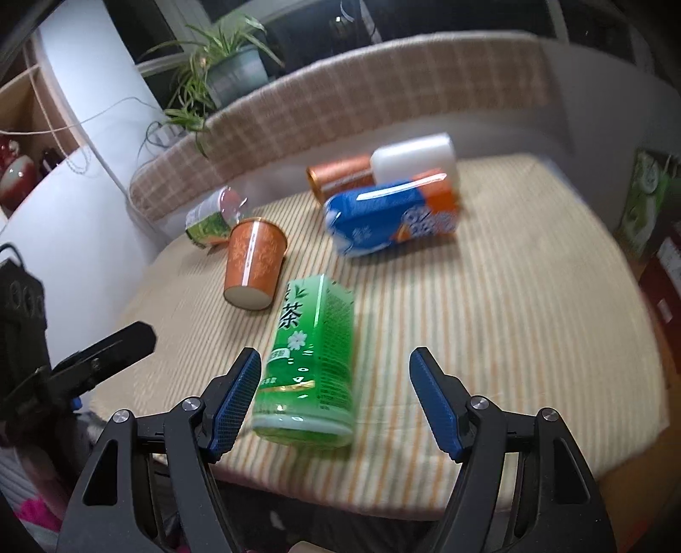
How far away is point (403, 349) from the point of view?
0.647 feet

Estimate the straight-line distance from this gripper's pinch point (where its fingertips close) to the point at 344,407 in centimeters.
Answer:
4.4

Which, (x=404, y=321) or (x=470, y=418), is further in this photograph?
(x=404, y=321)

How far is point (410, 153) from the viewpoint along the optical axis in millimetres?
260

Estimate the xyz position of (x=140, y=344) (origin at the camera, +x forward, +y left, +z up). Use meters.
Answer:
(0.106, 0.102, -0.032)

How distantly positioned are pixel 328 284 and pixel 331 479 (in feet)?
0.484

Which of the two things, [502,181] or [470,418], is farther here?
[502,181]

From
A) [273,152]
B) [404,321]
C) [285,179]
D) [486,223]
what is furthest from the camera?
[285,179]

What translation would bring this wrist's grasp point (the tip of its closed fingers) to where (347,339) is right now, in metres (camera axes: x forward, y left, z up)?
(0.057, -0.008, -0.004)

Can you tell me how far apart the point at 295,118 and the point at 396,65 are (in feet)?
0.607

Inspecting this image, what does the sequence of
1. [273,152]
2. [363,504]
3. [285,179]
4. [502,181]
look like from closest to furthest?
[363,504] < [502,181] < [273,152] < [285,179]

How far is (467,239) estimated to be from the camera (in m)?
0.241

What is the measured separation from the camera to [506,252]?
213mm

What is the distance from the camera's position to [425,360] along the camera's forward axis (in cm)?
10.3

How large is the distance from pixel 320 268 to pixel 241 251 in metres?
0.089

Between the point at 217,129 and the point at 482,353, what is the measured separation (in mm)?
517

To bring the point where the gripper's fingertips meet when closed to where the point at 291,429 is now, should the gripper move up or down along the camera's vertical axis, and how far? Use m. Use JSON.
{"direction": "down", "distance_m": 0.045}

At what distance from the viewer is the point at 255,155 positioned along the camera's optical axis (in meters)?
0.431

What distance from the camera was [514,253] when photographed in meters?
0.208

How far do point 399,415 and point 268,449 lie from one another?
0.359 feet

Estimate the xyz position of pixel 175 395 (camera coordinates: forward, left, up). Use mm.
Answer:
(250, 192, -135)

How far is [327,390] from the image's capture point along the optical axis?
0.481 ft

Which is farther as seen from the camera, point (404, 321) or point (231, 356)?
point (231, 356)

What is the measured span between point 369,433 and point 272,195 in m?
0.465

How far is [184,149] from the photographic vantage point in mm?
420

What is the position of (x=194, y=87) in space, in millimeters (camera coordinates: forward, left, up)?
(306, 242, 334)

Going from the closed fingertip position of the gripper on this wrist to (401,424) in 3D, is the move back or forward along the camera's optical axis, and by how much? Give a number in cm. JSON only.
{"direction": "forward", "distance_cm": 3.1}
